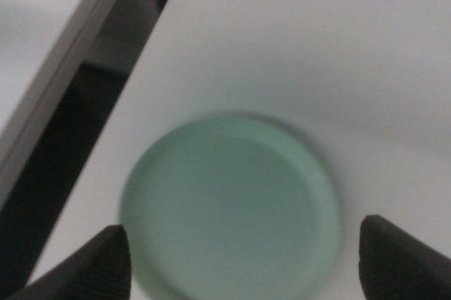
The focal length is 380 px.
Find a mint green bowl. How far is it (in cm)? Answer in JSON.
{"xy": [230, 215], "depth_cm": 33.3}
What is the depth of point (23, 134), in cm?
38.5
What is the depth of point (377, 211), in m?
0.34
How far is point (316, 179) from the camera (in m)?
0.35
